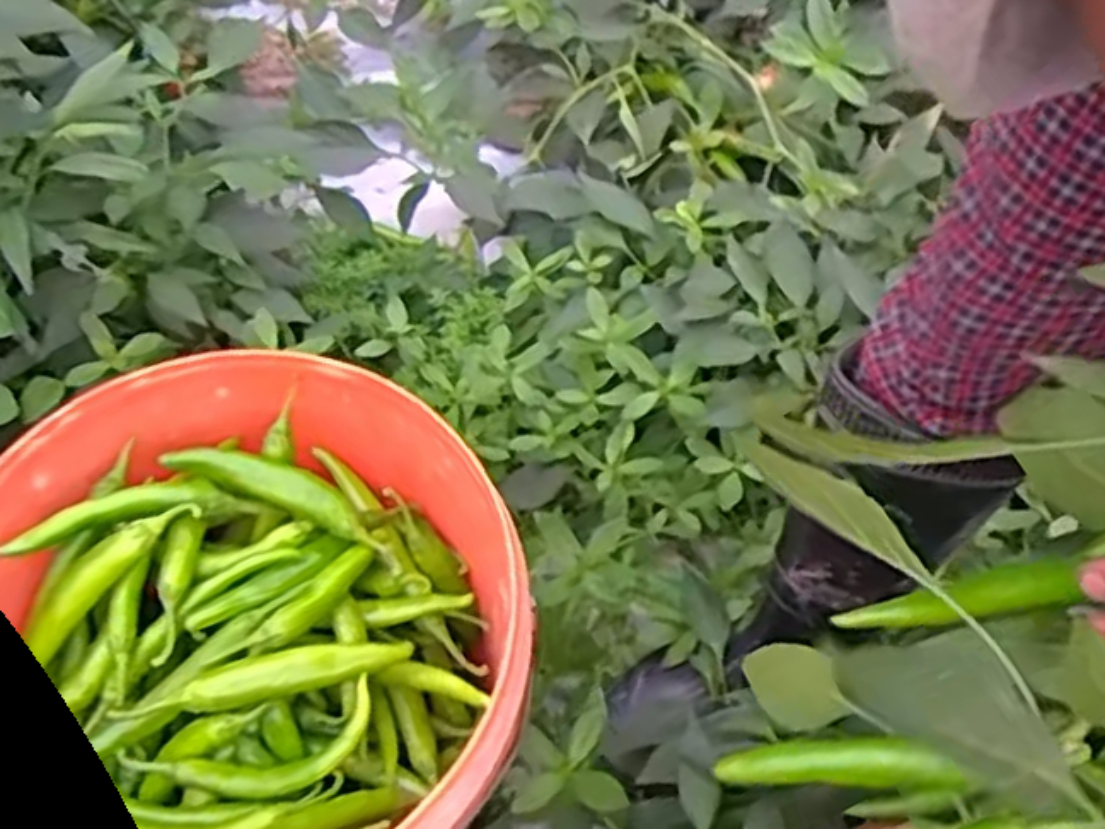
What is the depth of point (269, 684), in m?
0.580
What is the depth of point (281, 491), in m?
0.617
